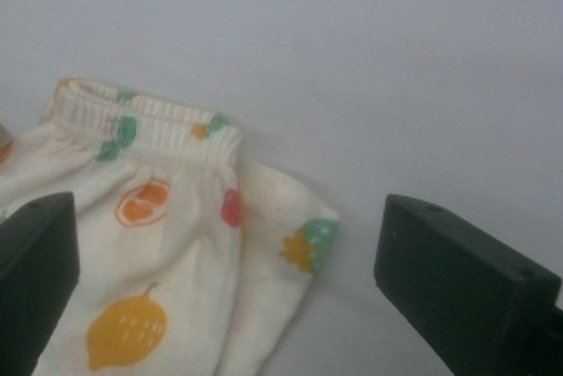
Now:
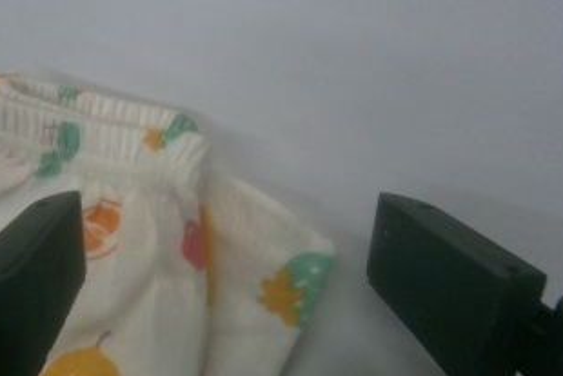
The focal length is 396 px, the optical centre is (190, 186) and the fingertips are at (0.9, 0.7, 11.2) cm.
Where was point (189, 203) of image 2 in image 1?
[229, 177]
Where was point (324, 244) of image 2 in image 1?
[332, 212]
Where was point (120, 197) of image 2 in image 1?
[169, 176]
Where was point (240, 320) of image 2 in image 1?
[265, 270]
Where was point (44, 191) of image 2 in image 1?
[101, 173]
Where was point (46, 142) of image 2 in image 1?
[107, 132]
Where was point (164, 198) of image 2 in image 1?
[208, 175]
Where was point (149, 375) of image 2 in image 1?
[190, 314]
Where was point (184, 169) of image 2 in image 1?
[225, 153]
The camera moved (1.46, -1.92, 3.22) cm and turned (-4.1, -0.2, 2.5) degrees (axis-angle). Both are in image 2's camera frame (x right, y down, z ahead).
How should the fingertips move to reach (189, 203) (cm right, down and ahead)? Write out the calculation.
Match in image 1: (229, 177)
Lens distortion: small
Corrected for the turn = (229, 177) rotated by (4.1, 0.2, -2.5) degrees = (230, 147)
Shift in y = 147 − 203 = -56 px
Pixels from centre = 147 − 186 = -39 px
Depth = (focal length × move down − pixels from centre × move ahead) / shift = (396 × (-1.92) − (-39) × 3.22) / (-56) = (-760.32 − (-125.58)) / (-56) = -634.74 / (-56) = 11.3 cm
Right of the camera = (x − centre x) × depth / focal length = (189 − 190) × 11.3 / 396 = 0.0 cm
Down from the camera = (y − centre y) × depth / focal length = (203 − 186) × 11.3 / 396 = 0.5 cm
Offset = (right, down, depth) − fingertips = (0.0, 0.5, 11.3) − (0.9, 0.7, 11.2) = (-0.9, -0.2, 0.1) cm
Would the fingertips close on that exact spot? yes
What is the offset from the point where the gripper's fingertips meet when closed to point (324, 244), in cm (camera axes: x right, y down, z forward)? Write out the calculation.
Match in image 1: (332, 212)
Lens distortion: small
Corrected for the turn = (332, 212) rotated by (4.1, 0.2, -2.5) degrees = (334, 177)
Shift in y = 177 − 244 = -67 px
Pixels from centre = 177 − 186 = -9 px
Depth = (focal length × move down − pixels from centre × move ahead) / shift = (396 × (-1.92) − (-9) × 3.22) / (-67) = (-760.32 − (-28.98)) / (-67) = -731.34 / (-67) = 10.9 cm
Right of the camera = (x − centre x) × depth / focal length = (324 − 190) × 10.9 / 396 = 3.7 cm
Down from the camera = (y − centre y) × depth / focal length = (244 − 186) × 10.9 / 396 = 1.6 cm
Offset = (right, down, depth) − fingertips = (3.7, 1.6, 10.9) − (0.9, 0.7, 11.2) = (2.8, 0.9, -0.3) cm
Would the fingertips close on that exact spot? maybe
